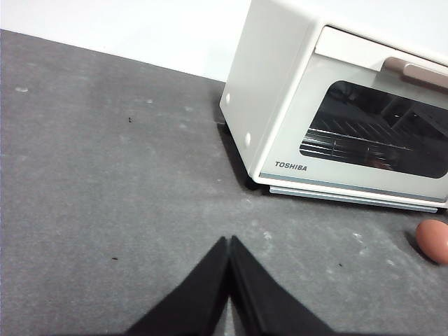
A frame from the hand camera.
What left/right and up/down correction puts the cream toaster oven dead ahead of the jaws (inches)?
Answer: Right: 2.9 inches / up: 0.4 inches.
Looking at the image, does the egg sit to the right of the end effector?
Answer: Yes.
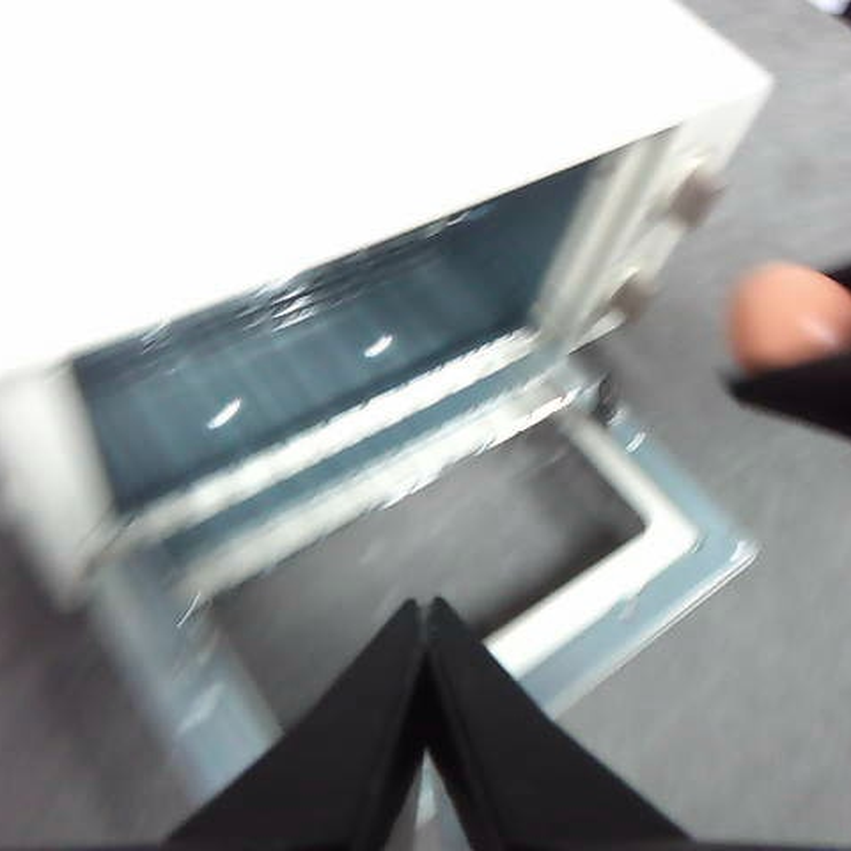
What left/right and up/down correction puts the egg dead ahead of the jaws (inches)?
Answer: Right: 4.2 inches / up: 0.7 inches.
